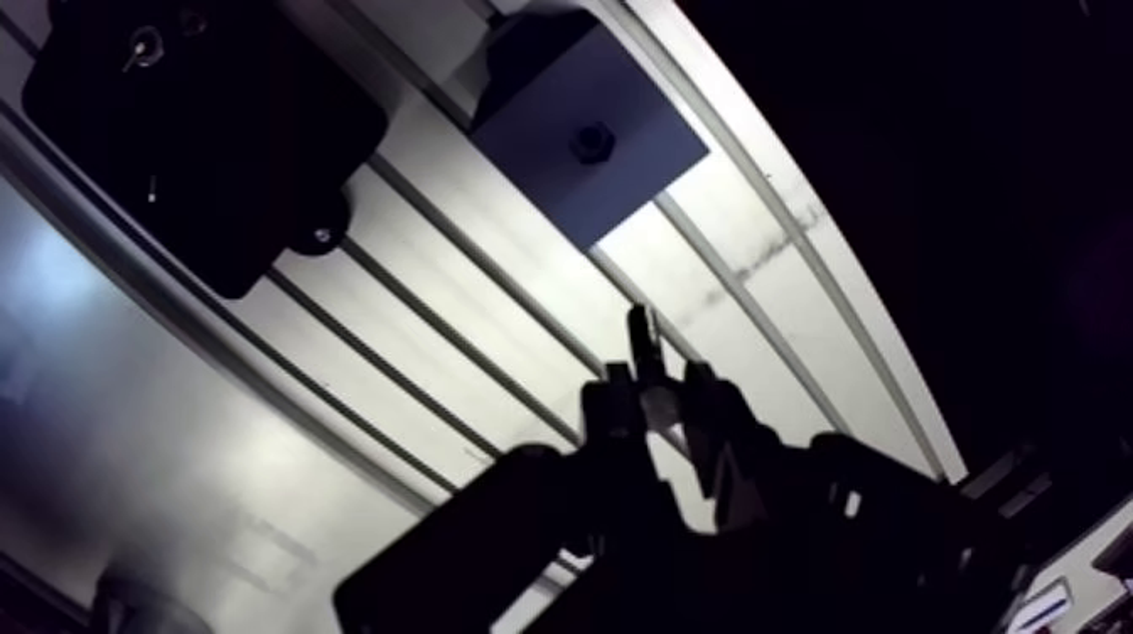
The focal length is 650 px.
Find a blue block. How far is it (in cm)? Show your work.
Pixel: (649, 167)
Opposite edges: (506, 178), (636, 62)
Span in the image = sqrt((636 - 506)^2 + (178 - 62)^2) = 174 px
Actual span: about 7.3 cm
Distance from the camera = focal length * actual span / span in the image = 650 * 7.3 / 174 = 27.3 cm
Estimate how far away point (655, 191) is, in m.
0.28
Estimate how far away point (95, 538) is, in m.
0.50
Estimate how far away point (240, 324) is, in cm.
39.4
